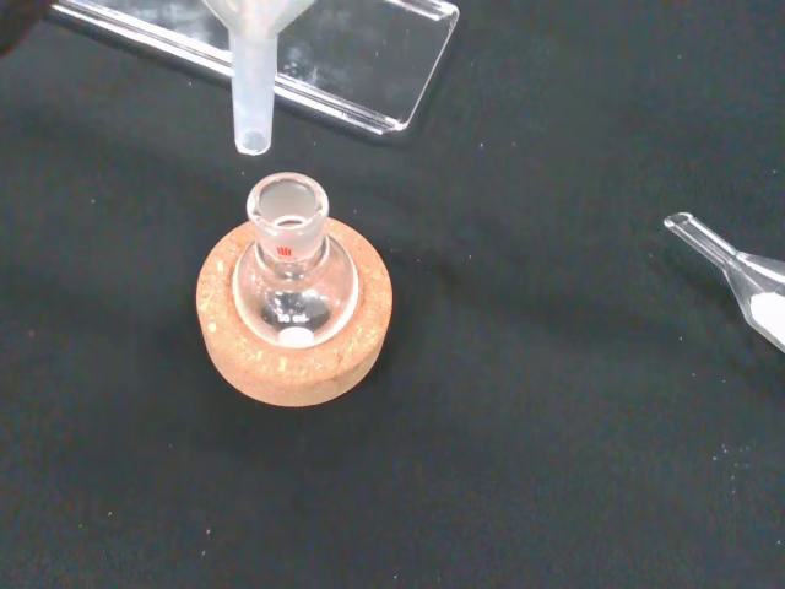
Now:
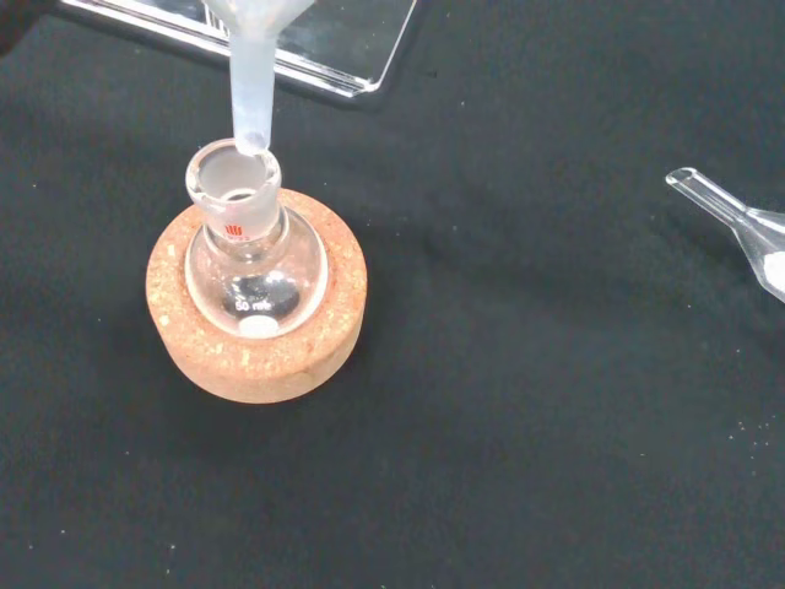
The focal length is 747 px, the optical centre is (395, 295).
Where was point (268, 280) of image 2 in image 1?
[305, 296]
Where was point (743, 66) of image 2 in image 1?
[740, 122]
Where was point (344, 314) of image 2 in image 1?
[371, 330]
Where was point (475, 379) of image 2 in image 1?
[484, 395]
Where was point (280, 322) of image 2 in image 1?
[314, 334]
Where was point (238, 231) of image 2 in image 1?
[288, 252]
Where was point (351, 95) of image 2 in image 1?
[381, 132]
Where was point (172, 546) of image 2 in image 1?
[207, 531]
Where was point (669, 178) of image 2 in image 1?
[667, 221]
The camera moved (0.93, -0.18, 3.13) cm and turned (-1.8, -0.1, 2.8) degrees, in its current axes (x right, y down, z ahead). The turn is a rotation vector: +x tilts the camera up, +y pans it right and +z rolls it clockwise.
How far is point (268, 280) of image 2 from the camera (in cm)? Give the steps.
Same point in image 1: (305, 296)
Lens distortion: small
Without the rotation = (305, 296) rotated by (1.8, 0.1, -2.8) degrees = (306, 277)
Parallax in x = 306 - 268 = 38 px
Pixels from centre = 306 - 395 = -89 px
Depth = (focal length * move right - pixels from centre * move ahead) / parallax = (747 * 0.93 - (-89) * 3.13) / 38 = (694.71 - (-278.57)) / 38 = 973.28 / 38 = 25.6 cm
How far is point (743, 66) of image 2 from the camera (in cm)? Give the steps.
Same point in image 1: (740, 122)
Lens distortion: small
Without the rotation = (740, 122) rotated by (1.8, 0.1, -2.8) degrees = (735, 80)
Parallax in y = 80 - 66 = 14 px
Pixels from centre = 80 - 295 = -215 px
Depth = (focal length * move down - pixels from centre * move ahead) / parallax = (747 * (-0.18) - (-215) * 3.13) / 14 = (-134.46 - (-672.95)) / 14 = 538.49 / 14 = 38.5 cm
